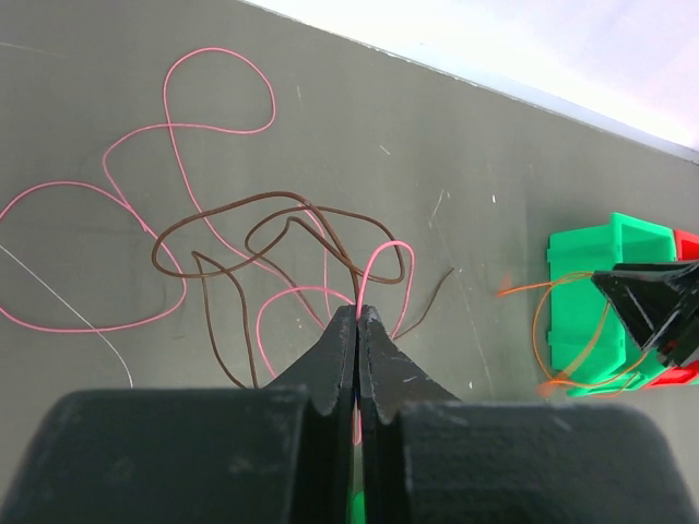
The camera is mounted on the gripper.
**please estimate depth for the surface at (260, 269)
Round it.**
12 inches

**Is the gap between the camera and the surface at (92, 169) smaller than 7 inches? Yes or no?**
no

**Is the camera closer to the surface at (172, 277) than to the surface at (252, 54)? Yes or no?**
yes

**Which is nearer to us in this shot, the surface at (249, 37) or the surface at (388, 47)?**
the surface at (249, 37)

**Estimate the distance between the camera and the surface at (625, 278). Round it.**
14 inches

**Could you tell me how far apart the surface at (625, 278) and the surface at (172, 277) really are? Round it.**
14 inches

